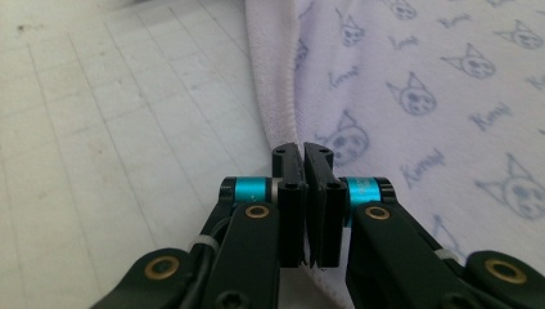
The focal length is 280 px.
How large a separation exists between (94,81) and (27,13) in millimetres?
77

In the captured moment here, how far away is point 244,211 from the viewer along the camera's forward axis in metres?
0.07

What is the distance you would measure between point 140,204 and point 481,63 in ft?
0.67

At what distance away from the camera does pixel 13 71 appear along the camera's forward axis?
13.8 cm

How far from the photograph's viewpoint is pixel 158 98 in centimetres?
13.6

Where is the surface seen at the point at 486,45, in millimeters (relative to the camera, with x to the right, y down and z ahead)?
(140, -71, 181)

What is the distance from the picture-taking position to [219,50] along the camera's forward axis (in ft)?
0.52

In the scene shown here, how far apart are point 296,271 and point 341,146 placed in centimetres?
5.2

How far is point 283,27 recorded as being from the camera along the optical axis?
15.5 cm

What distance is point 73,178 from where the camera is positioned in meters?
0.11

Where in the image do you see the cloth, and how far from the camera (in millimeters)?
(417,77), 157 millimeters

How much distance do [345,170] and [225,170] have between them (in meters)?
0.05

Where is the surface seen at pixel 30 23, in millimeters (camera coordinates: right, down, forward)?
(-139, -75, 159)

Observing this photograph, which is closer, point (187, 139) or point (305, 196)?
point (305, 196)

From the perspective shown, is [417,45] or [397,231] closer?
[397,231]

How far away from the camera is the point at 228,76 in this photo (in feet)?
0.48

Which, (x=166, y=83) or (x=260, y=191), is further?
(x=166, y=83)

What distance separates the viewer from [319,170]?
83mm
